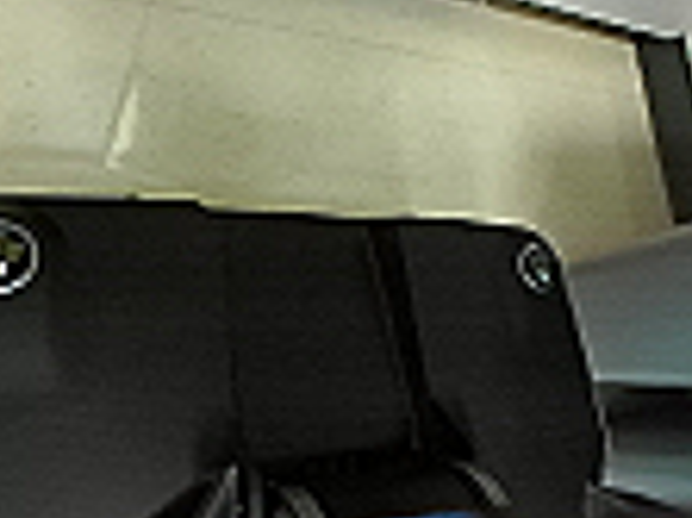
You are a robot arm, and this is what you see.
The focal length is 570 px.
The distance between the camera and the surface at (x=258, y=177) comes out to 84.6 cm.
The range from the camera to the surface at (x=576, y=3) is 107.9 cm.
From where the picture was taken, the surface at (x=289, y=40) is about 92.0 cm away.
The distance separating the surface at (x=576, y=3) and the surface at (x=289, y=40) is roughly 55.9 cm.
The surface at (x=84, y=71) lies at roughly 74.8 cm from the camera.
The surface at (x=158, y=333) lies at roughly 44.8 cm from the camera.
